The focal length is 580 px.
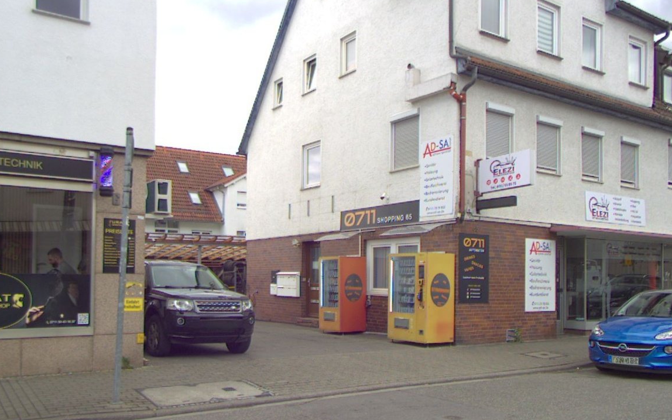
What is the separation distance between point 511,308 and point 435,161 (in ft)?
12.7

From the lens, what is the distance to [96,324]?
8.18m

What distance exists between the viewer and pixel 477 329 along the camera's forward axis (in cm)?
1339

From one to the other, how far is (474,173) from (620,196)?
6.07 meters

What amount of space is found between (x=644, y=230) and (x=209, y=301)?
12.4 m

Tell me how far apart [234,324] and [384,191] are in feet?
20.6

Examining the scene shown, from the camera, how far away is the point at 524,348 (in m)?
12.4

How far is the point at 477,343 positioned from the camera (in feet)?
42.3

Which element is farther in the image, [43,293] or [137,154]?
[137,154]

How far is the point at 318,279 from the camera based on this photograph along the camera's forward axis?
608 inches

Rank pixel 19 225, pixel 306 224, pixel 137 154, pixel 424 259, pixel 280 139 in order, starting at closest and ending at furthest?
pixel 137 154, pixel 19 225, pixel 424 259, pixel 306 224, pixel 280 139

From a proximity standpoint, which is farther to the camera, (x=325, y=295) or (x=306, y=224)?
(x=306, y=224)

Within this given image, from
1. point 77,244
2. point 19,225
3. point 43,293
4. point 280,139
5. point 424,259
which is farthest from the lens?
point 280,139

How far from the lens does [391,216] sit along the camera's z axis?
1453 cm

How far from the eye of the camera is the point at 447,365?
33.0ft

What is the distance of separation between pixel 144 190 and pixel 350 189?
7364 mm

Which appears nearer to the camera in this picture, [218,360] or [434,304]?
[218,360]

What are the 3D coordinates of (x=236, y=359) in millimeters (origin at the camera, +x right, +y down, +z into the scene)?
(-1645, 2379, 9286)

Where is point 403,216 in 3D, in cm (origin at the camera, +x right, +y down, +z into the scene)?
(158, 16, 1424)

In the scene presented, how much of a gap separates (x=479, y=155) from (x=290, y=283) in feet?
23.1

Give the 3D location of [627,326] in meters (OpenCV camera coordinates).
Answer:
(4.92, 1.92, 10.33)

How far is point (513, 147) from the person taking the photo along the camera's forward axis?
573 inches

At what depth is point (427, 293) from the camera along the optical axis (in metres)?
12.5
